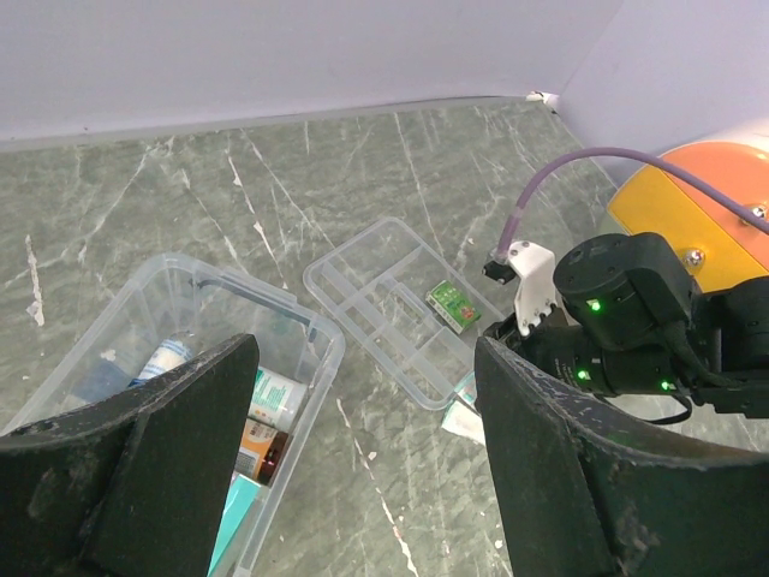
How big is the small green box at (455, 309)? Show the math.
Physical size ≈ 6.1 cm
Opposite edges: (435, 287), (470, 325)
Size in pixels = √((470 - 435)² + (325 - 287)²) = 52 px
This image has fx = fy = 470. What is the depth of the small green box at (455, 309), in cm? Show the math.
Depth = focal length × physical size / size in pixels = 470 × 6.1 / 52 = 55.1 cm
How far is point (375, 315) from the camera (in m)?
0.526
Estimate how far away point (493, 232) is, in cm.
65.1
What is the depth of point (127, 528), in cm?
8.2
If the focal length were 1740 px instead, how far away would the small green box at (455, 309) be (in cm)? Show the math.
Depth = focal length × physical size / size in pixels = 1740 × 6.1 / 52 = 204.1 cm
